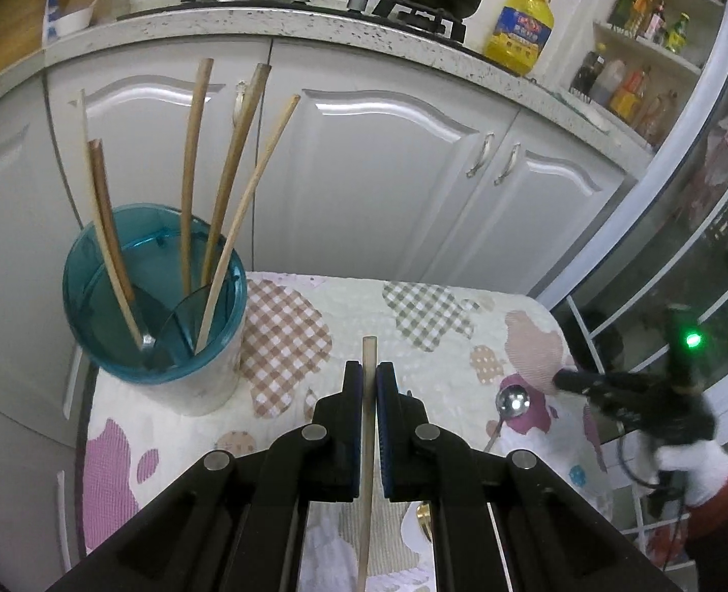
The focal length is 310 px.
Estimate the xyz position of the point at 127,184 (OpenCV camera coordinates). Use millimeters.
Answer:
(-473, -223, 465)

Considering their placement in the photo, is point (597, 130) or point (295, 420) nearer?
point (295, 420)

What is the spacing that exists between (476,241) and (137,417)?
2.535ft

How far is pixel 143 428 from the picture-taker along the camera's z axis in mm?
203

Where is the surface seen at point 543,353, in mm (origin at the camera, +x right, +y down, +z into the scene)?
(247, 79, 375)

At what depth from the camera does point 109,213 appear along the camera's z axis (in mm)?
146

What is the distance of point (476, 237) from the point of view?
74.4cm

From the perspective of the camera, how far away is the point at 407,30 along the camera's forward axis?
39.7 centimetres

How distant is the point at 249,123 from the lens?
0.155 meters

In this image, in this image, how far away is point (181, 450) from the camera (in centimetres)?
20.5

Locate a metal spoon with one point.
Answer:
[512,402]

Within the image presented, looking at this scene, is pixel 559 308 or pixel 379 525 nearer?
pixel 379 525

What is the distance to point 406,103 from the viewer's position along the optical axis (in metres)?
0.449

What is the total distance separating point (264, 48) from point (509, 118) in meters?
0.441

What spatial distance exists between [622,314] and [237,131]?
0.969 m

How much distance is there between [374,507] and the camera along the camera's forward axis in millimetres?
219

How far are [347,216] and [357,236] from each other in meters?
0.064

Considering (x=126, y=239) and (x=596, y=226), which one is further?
(x=596, y=226)

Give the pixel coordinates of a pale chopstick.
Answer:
(367, 454)
